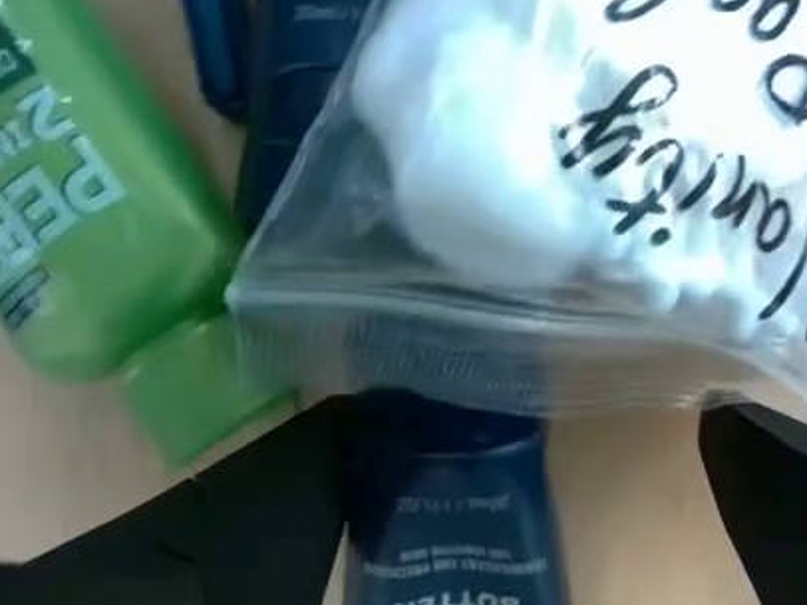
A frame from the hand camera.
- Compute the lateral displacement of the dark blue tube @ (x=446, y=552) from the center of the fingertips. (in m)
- Left: 0.015m.
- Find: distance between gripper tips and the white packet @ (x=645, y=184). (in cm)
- 4.9cm.
